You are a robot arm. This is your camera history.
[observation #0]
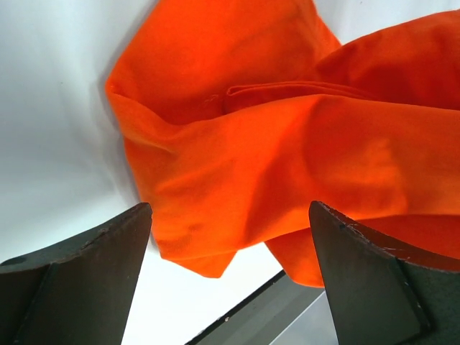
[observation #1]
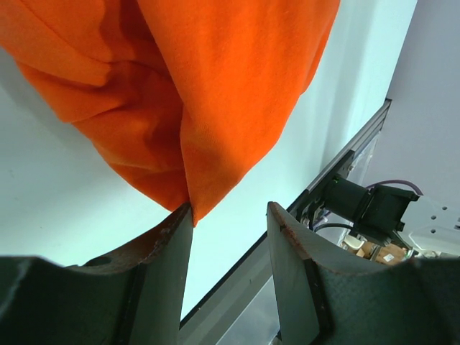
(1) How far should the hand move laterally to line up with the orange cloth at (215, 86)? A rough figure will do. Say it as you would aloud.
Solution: left by four millimetres
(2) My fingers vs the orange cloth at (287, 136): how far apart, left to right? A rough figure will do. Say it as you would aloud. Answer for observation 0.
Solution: right by thirty-four millimetres
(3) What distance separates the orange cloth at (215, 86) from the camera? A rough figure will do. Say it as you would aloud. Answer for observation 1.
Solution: one hundred seven millimetres
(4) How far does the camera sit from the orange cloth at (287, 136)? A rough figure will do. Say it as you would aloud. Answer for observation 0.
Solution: one hundred sixty-six millimetres
